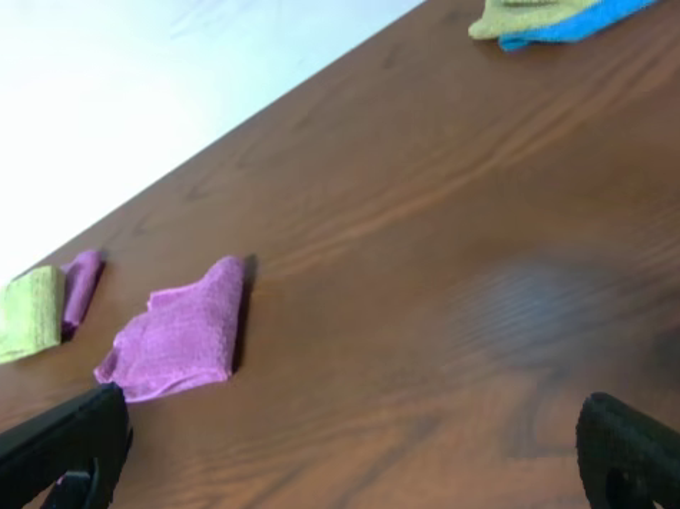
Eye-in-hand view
the lilac cloth at pixel [171, 356] depth value (centimetres) = 43.2
true width of the lilac cloth at pixel [171, 356] (centimetres) = 15.3
